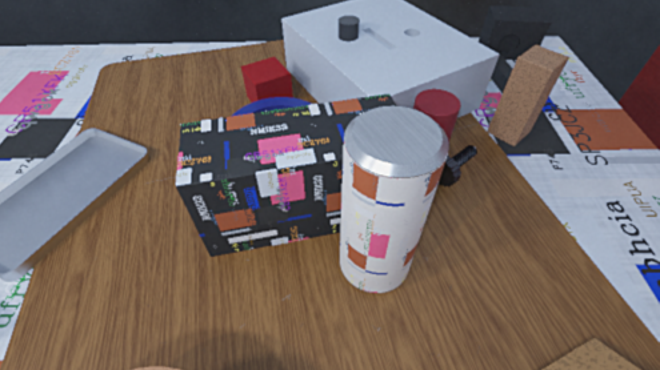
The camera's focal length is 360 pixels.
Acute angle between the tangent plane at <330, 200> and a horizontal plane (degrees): 90°
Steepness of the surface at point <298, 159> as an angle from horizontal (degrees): 2°
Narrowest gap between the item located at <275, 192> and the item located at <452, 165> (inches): 1.6 inches
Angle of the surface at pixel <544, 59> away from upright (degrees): 89°
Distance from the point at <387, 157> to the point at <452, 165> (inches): 6.5 inches
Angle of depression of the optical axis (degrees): 49°
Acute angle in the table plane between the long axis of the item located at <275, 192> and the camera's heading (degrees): 77°
